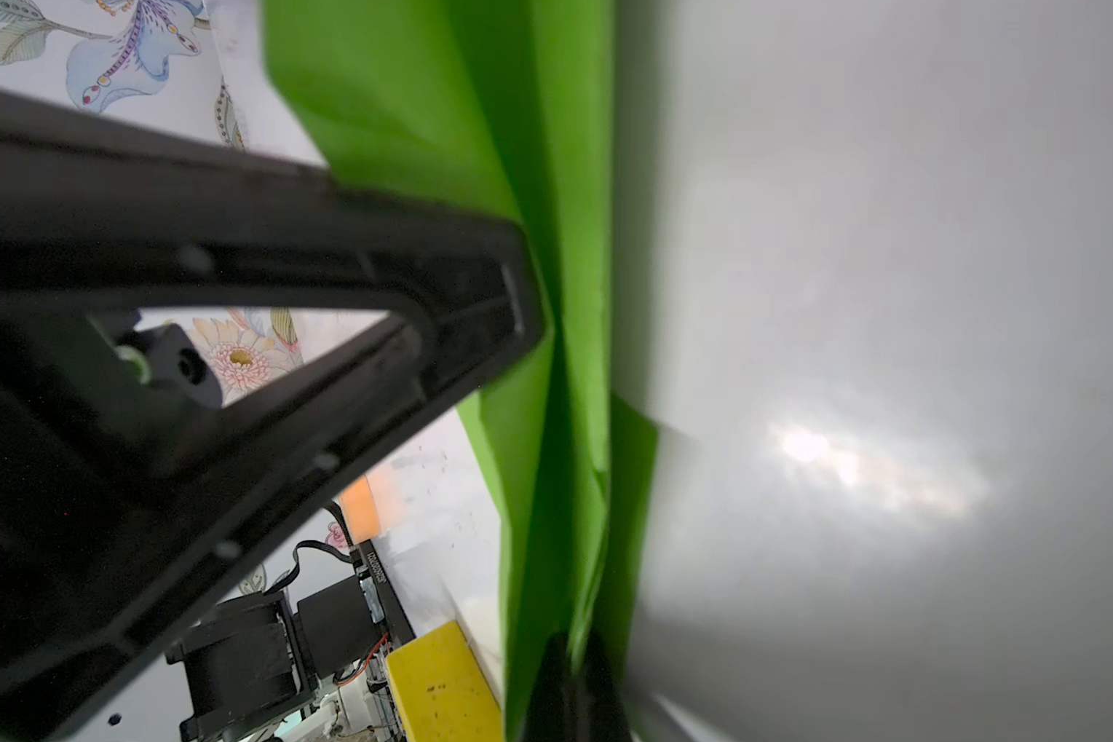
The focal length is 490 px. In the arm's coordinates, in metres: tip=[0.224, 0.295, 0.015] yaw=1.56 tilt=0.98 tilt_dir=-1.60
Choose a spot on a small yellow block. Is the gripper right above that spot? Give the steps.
Small yellow block: pixel (445, 700)
Going straight down, the gripper lands at: (566, 660)
Error right in the picture ≈ -0.067 m
Error up in the picture ≈ -0.089 m
Picture right, in the arm's axes = (cos(yaw), sin(yaw)) = (cos(1.56), sin(1.56)) = (0.011, 1.000)
Picture up, in the arm's axes = (-sin(yaw), cos(yaw)) = (-1.000, 0.011)
Move = error right × picture right + error up × picture up = -0.067 × (0.011, 1.000) + (-0.089) × (-1.000, 0.011) = (0.088, -0.068) m
New position = tip + move = (0.224, 0.295) + (0.088, -0.068) = (0.312, 0.227) m
Distance to move = √(0.088² + (-0.068)²) = 0.111 m
Lined up (within 0.02 m)? 0.111 ≥ 0.02, so no
